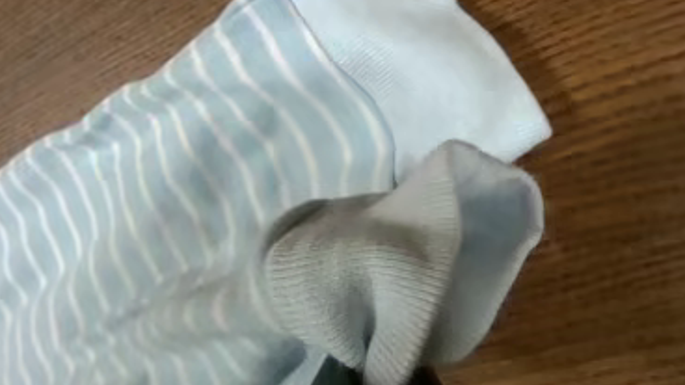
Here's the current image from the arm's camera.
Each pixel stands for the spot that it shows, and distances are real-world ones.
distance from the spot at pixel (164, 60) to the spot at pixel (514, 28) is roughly 0.101 m
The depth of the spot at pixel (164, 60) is 0.177 m.
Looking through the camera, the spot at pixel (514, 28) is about 0.134 m away.
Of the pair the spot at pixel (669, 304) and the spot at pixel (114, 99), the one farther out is the spot at pixel (114, 99).
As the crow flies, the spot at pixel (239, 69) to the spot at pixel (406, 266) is 0.093 m.
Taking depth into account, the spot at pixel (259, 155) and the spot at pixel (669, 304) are 0.104 m apart.
